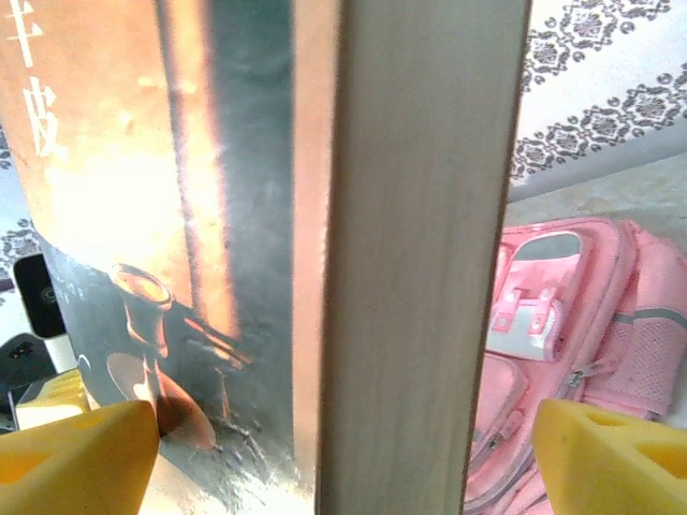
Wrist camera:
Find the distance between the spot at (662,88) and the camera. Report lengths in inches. 19 in.
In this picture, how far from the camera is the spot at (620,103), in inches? 21 in or so.
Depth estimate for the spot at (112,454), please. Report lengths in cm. Its depth is about 8 cm.
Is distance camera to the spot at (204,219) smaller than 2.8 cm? no
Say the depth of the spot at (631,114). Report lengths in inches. Its depth is about 21 in.
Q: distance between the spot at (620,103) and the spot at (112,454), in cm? Roughly 64 cm.
